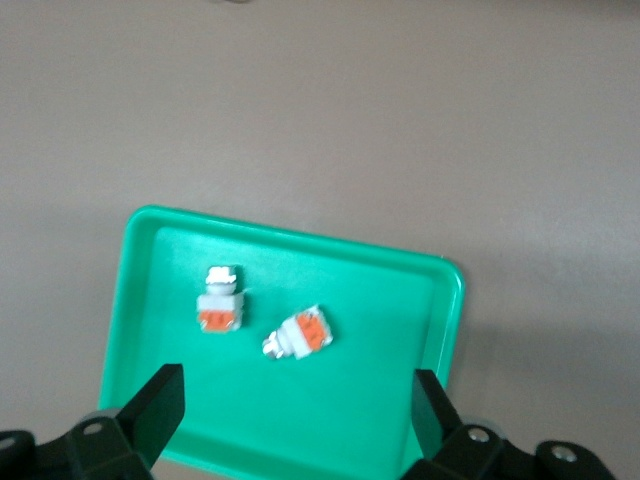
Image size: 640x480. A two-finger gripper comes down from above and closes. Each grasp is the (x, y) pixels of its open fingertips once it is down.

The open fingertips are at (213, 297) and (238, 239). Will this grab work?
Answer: No

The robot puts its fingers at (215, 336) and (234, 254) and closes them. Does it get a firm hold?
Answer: Yes

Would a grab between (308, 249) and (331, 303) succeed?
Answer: No

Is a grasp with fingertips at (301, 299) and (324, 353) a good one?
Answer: Yes

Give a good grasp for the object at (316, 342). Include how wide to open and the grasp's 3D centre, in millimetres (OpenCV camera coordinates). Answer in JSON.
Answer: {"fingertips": [[285, 305], [310, 359]], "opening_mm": 59, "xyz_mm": [-25, 88, 385]}

